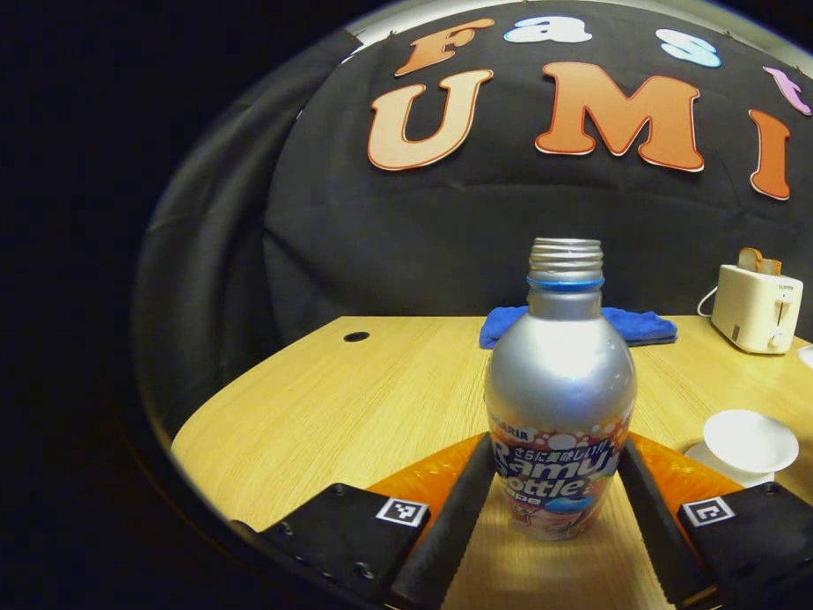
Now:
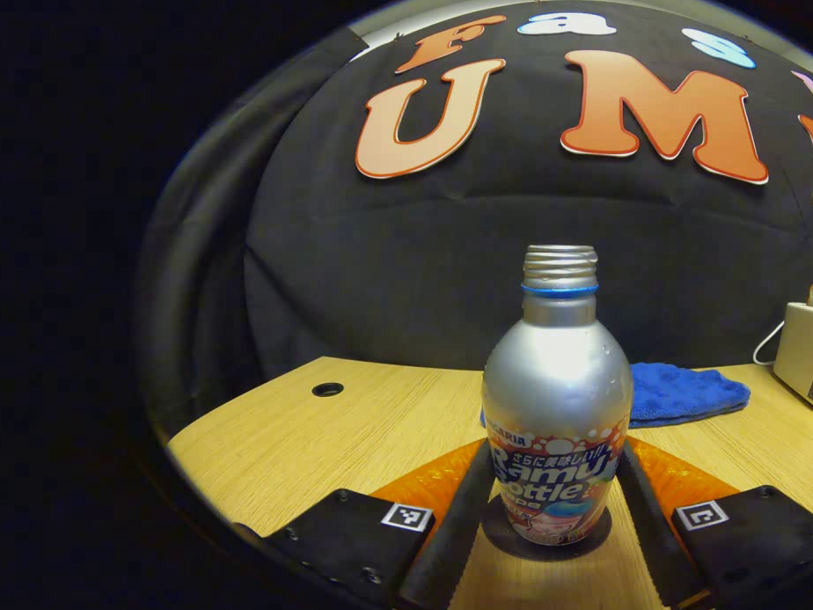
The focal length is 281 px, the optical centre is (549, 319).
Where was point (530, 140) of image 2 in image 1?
[512, 141]
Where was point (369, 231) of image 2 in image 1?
[385, 212]
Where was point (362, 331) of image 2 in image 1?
[379, 291]
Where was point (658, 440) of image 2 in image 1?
hidden
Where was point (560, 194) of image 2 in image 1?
[534, 184]
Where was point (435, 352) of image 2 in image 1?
[440, 304]
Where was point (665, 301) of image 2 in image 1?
[614, 262]
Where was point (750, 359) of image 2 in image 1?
[695, 311]
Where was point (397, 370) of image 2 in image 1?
[409, 320]
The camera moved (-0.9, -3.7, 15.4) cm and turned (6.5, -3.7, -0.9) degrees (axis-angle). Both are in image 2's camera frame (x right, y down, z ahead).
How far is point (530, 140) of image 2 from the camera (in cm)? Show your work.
In image 1: (512, 141)
Lens distortion: too large to triangulate
Depth by eye: about 34.7 cm
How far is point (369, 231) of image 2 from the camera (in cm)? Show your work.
In image 1: (385, 212)
Lens distortion: too large to triangulate
Depth by eye: about 38.9 cm
